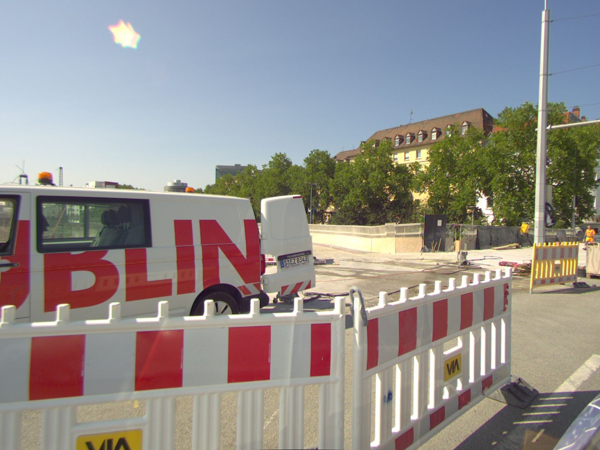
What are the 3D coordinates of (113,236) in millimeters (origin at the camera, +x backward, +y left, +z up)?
(-4838, 2419, -142)

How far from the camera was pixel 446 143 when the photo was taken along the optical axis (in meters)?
51.1

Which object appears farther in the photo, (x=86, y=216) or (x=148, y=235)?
(x=148, y=235)

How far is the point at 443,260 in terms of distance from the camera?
50.6 feet

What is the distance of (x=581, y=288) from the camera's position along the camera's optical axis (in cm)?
894

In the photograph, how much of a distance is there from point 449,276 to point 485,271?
202 centimetres

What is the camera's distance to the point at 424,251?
20928 mm

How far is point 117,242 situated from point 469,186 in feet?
166

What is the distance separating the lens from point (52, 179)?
4.17m

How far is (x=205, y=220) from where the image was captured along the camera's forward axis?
4998 millimetres

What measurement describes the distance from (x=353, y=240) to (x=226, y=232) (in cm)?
2384

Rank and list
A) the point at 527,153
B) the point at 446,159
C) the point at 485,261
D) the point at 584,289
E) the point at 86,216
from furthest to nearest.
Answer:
1. the point at 446,159
2. the point at 527,153
3. the point at 485,261
4. the point at 584,289
5. the point at 86,216

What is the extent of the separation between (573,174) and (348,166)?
36802 mm

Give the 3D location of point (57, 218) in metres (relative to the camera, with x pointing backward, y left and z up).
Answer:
(-4.13, 2.69, 0.07)

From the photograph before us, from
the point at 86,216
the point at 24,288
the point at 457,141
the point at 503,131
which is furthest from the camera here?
the point at 457,141

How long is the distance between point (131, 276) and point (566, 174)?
1965 inches

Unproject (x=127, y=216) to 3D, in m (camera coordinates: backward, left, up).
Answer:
(-4.49, 2.08, 0.10)

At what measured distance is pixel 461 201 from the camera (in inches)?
1903

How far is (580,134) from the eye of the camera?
39.3 meters

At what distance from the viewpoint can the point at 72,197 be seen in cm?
403

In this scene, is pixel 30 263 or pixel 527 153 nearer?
pixel 30 263

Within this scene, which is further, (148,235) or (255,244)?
(255,244)

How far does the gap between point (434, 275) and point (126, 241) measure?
9270 mm
